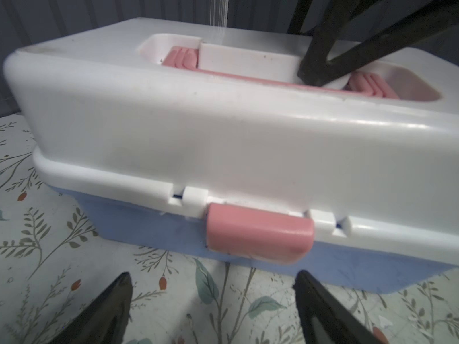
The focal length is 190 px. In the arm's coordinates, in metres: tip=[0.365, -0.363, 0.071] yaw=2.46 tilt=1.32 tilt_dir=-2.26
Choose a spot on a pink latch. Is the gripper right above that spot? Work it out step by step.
Pink latch: at (245, 232)
Going straight down, the gripper lands at: (209, 318)
Error right in the picture: about 0.014 m
Error up in the picture: about 0.013 m
Picture right, in the arm's axes = (cos(yaw), sin(yaw)) = (cos(2.46), sin(2.46)) = (-0.777, 0.630)
Picture up, in the arm's axes = (-sin(yaw), cos(yaw)) = (-0.630, -0.777)
Move = error right * picture right + error up * picture up = 0.014 * (-0.777, 0.630) + 0.013 * (-0.630, -0.777) = (-0.019, -0.001) m
New position = tip + move = (0.365, -0.363) + (-0.019, -0.001) = (0.346, -0.364) m
Distance to move = sqrt((-0.019)^2 + (-0.001)^2) = 0.019 m
Lined up (within 0.02 m)? 0.019 < 0.02, so yes
